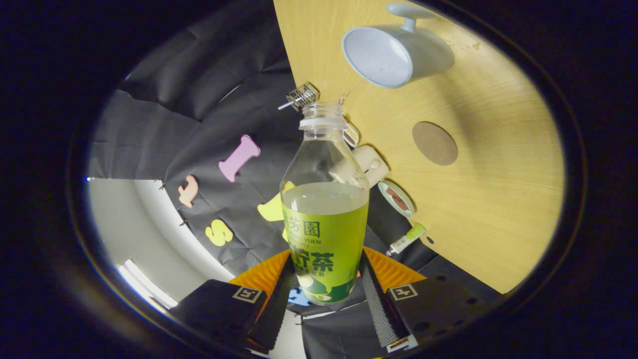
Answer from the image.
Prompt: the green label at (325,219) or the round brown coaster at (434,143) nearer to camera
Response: green label

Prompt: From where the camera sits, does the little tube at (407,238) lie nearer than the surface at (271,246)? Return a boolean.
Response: True

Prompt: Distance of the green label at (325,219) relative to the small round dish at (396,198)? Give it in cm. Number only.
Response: 64

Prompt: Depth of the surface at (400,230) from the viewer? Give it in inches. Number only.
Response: 32

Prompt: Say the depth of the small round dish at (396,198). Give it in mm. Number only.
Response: 642

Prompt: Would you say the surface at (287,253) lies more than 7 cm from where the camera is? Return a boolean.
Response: True

